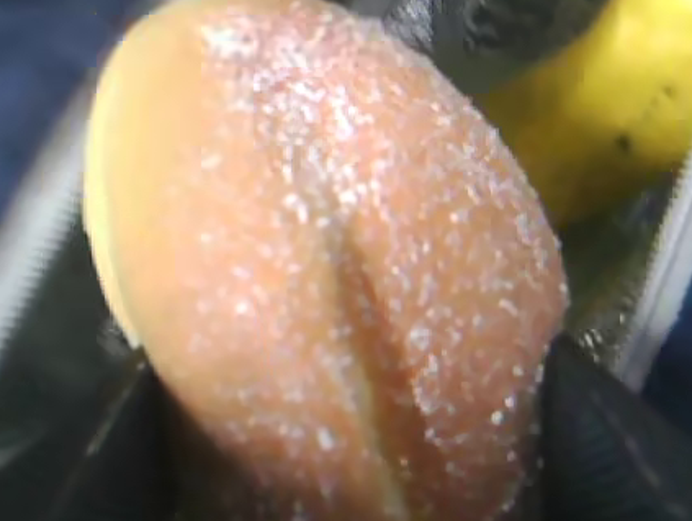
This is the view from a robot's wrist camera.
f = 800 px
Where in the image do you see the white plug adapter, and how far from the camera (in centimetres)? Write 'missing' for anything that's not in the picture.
missing
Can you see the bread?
Yes.
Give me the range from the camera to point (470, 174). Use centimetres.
10.9
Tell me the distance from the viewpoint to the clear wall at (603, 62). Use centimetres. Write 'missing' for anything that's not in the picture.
missing
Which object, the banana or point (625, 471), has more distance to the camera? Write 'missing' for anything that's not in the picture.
banana
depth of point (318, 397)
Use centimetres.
9.8
